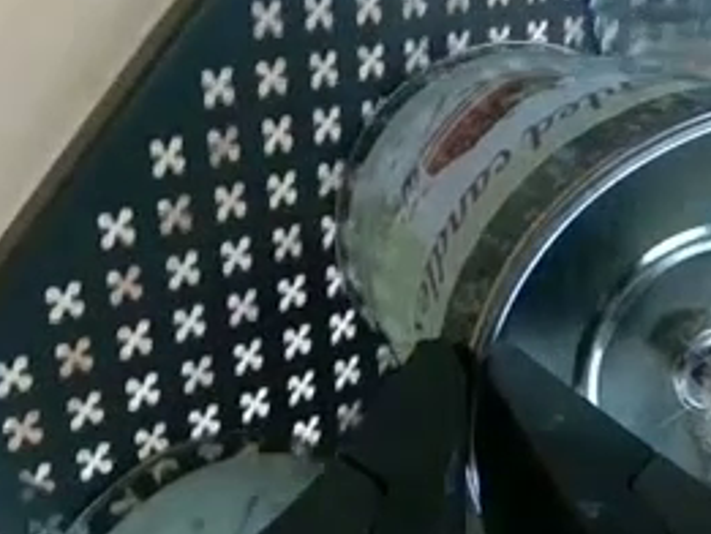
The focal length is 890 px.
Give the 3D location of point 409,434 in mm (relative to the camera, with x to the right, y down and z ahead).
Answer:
(5, 15, 78)

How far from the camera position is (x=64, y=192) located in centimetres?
15.7

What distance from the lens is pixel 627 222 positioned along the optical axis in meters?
0.111

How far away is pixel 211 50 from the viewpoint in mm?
161

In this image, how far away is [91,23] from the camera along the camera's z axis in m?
0.281

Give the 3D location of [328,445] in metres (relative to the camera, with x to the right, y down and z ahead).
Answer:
(-0.006, 0.040, 0.202)

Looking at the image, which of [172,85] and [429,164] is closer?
[429,164]

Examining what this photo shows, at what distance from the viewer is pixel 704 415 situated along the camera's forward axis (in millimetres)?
122

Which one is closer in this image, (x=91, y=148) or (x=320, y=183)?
(x=91, y=148)

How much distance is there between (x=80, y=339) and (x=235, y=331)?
0.102 ft

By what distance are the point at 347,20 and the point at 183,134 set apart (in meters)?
0.040

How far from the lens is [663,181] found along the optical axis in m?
0.110

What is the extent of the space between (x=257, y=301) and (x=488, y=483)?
0.100m

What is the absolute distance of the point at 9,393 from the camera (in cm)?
16.2

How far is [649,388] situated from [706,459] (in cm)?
1.5

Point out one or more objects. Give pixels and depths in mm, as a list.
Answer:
- silvery tin holder (706,320): 120 mm
- black perforated rack (189,197): 168 mm

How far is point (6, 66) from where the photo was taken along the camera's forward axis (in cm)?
27.3

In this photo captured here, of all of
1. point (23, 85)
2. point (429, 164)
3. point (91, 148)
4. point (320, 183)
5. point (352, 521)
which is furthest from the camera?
point (23, 85)
